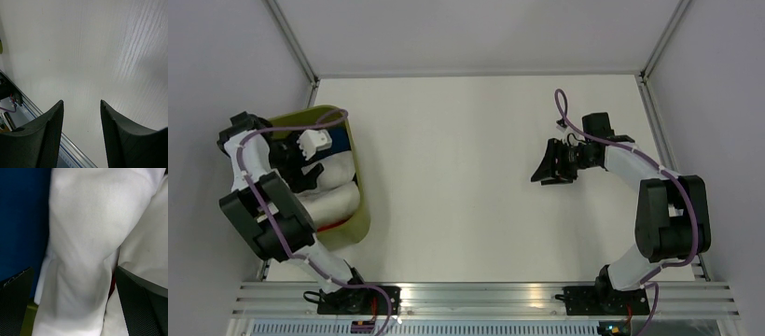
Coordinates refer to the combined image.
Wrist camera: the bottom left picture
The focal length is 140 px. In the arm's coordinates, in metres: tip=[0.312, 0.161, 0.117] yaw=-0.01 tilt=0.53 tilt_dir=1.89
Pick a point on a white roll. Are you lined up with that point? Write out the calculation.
White roll: pixel (86, 230)
Where the gripper would land: (73, 269)
Gap right in the picture ~ 0.015 m
Gap up in the picture ~ 0.045 m
Picture right, in the arm's axes = (cos(yaw), sin(yaw)) = (cos(-0.01), sin(-0.01)) = (1.000, -0.010)
Picture up, in the arm's axes = (-sin(yaw), cos(yaw)) = (0.010, 1.000)
Move = gap right * picture right + gap up * picture up = 0.015 * (1.000, -0.010) + 0.045 * (0.010, 1.000) = (0.015, 0.045) m
New position = tip + move = (0.312, 0.161) + (0.015, 0.045) = (0.327, 0.206) m
Distance to move = sqrt(0.015**2 + 0.045**2) = 0.047 m
Lined up (within 0.02 m)? 0.047 >= 0.02, so no
